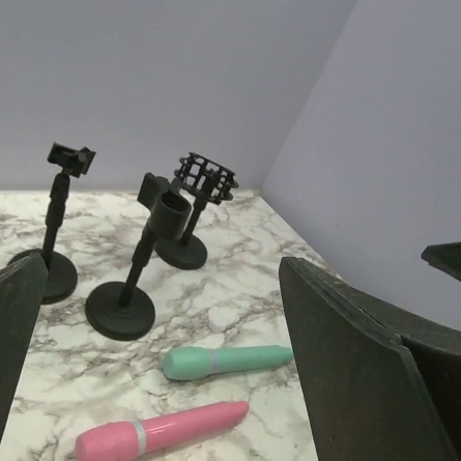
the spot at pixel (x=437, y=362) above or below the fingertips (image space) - Below.
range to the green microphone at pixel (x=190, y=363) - 553 millimeters.
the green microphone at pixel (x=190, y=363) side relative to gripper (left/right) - Right.
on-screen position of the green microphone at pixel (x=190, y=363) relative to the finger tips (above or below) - Below.
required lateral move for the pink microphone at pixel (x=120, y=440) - Left.
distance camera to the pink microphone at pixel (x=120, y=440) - 435 millimeters.
